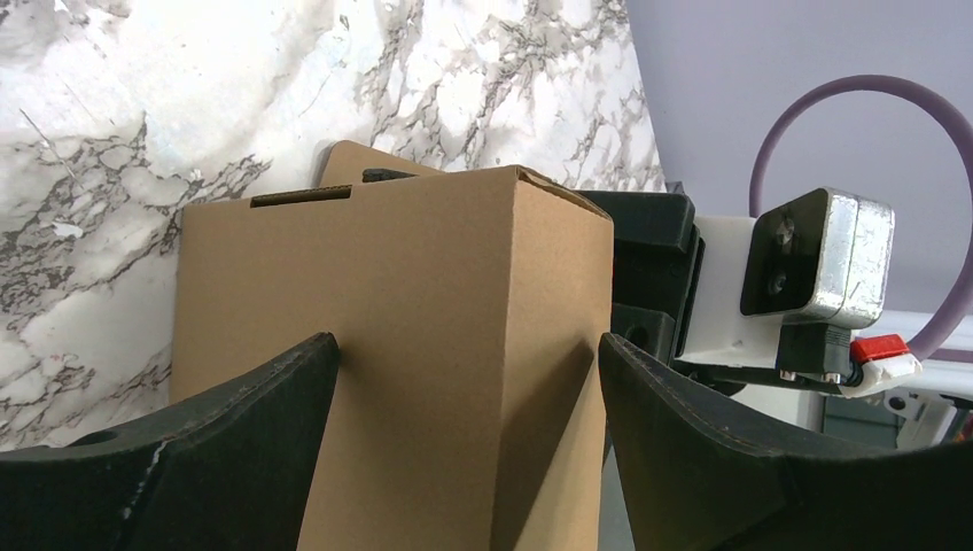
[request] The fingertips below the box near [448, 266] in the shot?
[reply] yes
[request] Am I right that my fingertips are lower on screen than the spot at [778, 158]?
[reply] yes
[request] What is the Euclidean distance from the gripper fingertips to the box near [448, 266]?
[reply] 0.031 metres
